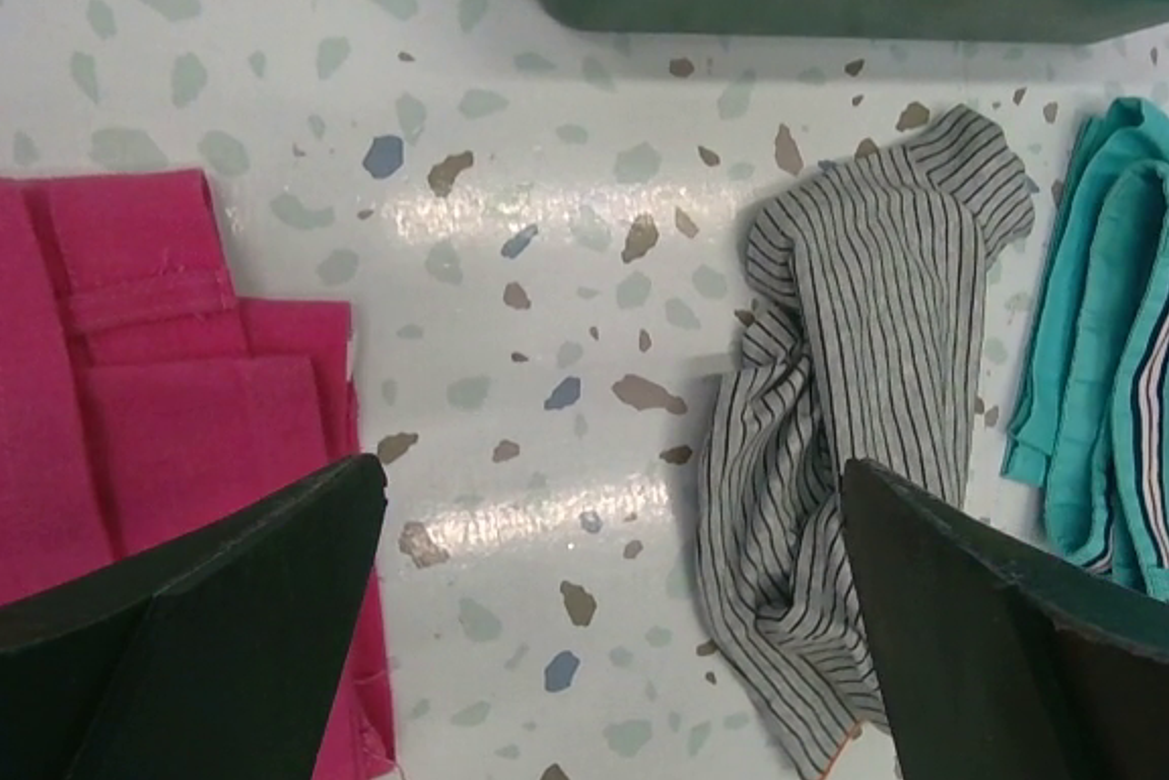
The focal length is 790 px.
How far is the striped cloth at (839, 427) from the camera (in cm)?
32.8
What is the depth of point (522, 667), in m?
0.288
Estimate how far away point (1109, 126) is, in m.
0.370
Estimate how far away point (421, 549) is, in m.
0.275
